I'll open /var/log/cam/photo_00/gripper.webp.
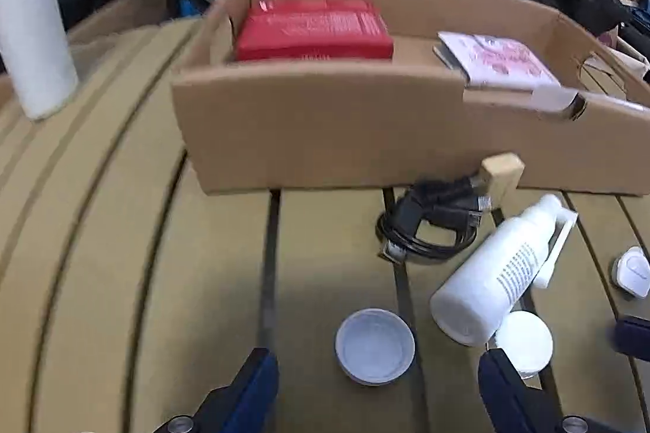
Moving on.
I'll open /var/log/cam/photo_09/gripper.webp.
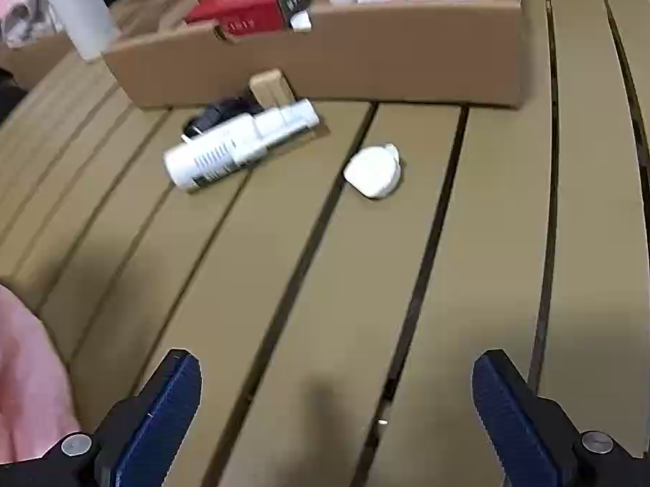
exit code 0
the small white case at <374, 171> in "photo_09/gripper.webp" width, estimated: 33 millimetres.
